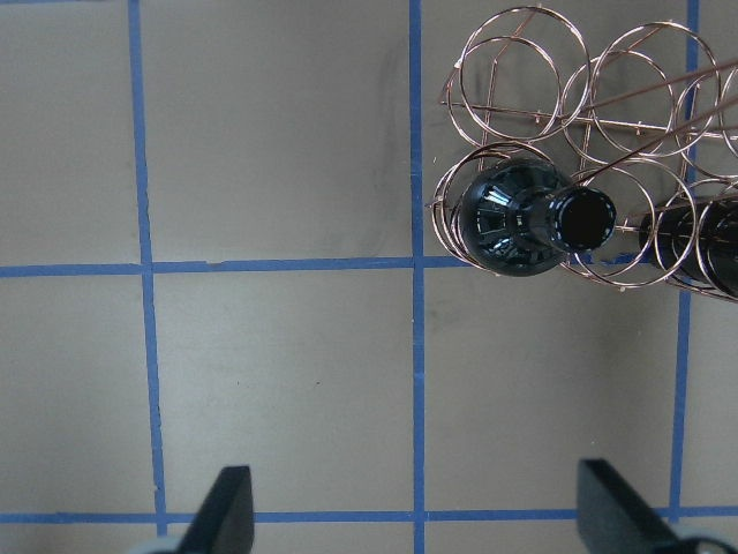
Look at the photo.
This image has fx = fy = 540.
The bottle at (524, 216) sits 6.2 in from the gripper's fingertips.
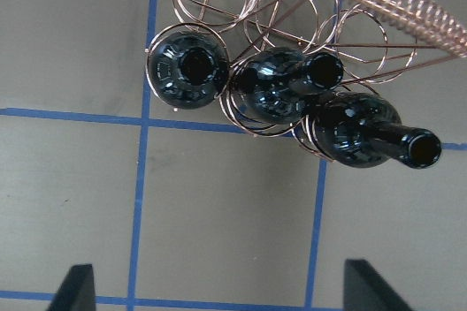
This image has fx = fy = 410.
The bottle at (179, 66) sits 8.5 in from the gripper's fingertips.
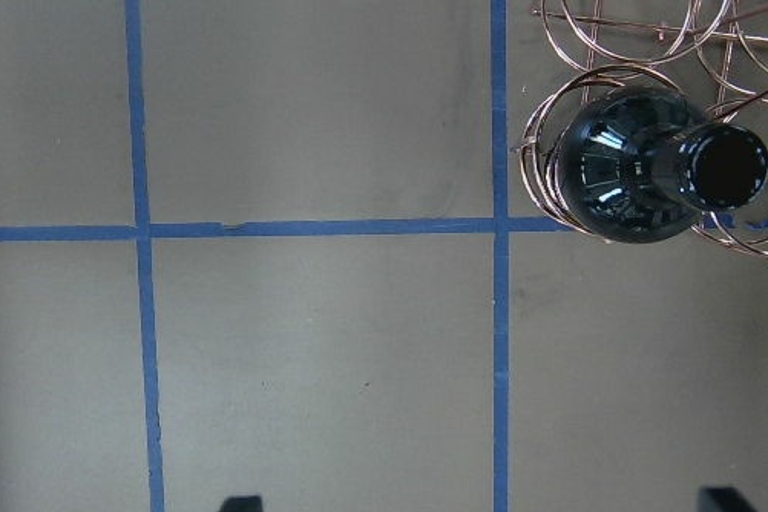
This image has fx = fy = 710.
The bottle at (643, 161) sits 6.5 in from the gripper's fingertips.
